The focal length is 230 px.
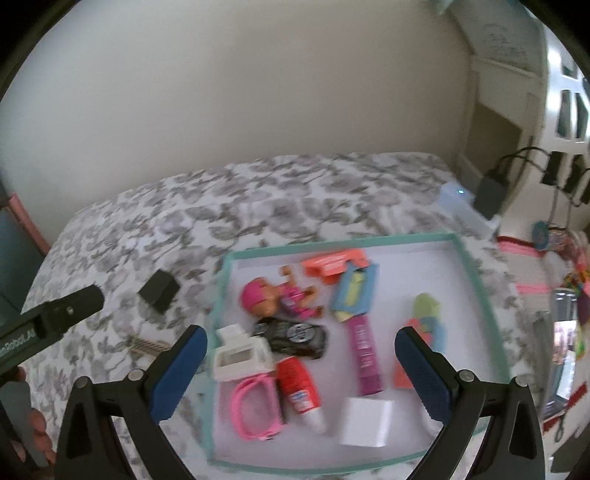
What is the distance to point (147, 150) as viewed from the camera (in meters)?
0.468

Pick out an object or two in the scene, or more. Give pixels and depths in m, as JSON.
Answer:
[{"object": "pink-haired doll", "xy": [273, 295], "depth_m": 0.218}, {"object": "white block", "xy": [364, 421], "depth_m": 0.141}, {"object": "red tube", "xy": [299, 388], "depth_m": 0.171}, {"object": "black box", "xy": [159, 291], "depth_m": 0.249}, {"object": "purple stick", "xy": [363, 354], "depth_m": 0.182}, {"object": "teal-rimmed white tray", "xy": [221, 295], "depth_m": 0.234}]

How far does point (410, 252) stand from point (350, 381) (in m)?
0.174

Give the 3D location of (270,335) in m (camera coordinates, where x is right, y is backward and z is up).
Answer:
(-0.027, -0.202, -0.069)

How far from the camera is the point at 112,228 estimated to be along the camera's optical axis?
417mm

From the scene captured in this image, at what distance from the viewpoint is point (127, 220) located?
0.420 meters

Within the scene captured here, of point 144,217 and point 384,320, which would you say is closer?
point 384,320

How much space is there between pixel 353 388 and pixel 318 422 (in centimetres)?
4.7

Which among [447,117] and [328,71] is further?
[447,117]

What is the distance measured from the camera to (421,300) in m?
0.210

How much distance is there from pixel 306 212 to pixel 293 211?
2.0cm

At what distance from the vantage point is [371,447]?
0.142 meters

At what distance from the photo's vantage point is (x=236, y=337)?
0.644 ft

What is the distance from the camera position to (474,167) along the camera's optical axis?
0.381m

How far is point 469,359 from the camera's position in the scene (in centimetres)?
17.2

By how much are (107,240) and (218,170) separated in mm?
319

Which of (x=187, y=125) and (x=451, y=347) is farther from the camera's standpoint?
(x=187, y=125)

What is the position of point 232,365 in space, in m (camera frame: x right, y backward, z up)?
(-0.059, -0.178, -0.092)
